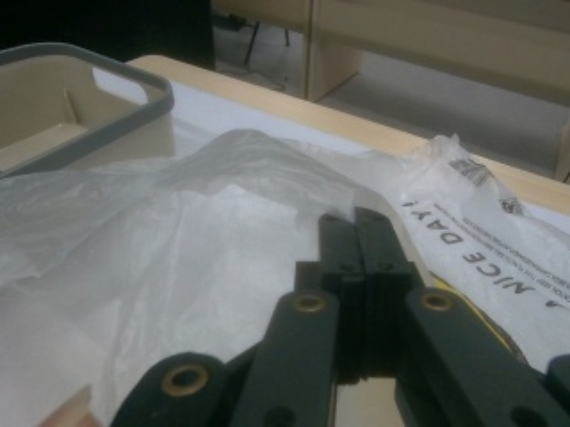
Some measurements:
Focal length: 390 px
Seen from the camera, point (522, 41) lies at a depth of 129.3 centimetres.
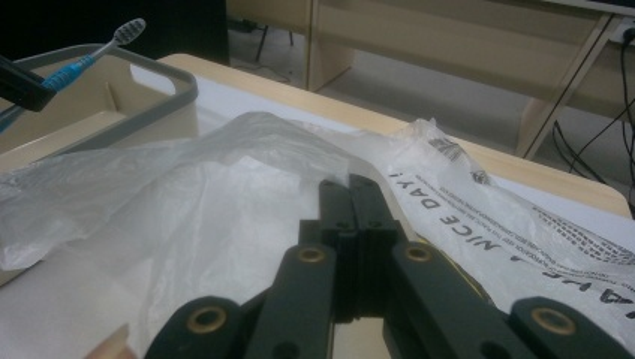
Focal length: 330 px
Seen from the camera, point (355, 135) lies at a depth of 41.5 centimetres.
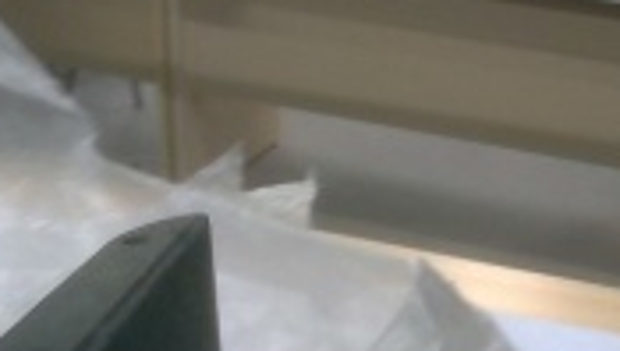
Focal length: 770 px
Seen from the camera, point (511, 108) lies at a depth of 167.6 centimetres.
